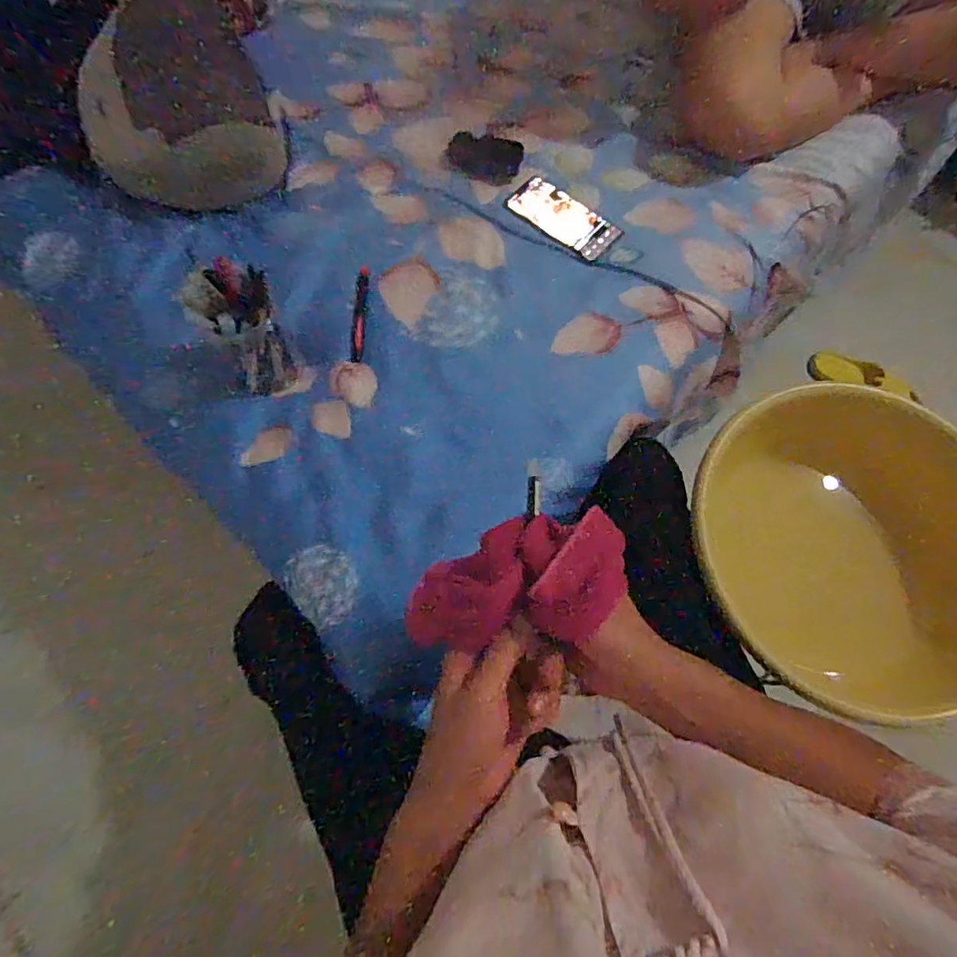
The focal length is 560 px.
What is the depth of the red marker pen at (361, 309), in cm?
69.4
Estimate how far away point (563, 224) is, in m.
0.775
